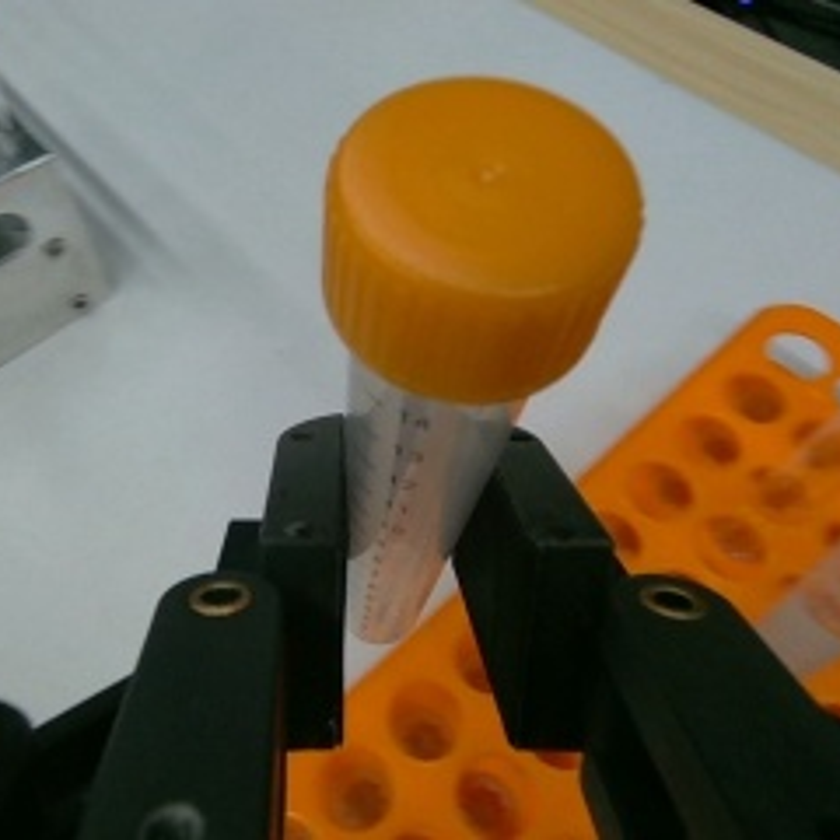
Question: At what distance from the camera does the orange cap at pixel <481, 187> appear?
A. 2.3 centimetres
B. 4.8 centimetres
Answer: B.

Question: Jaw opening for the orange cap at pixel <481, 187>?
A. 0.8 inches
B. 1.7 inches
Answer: A.

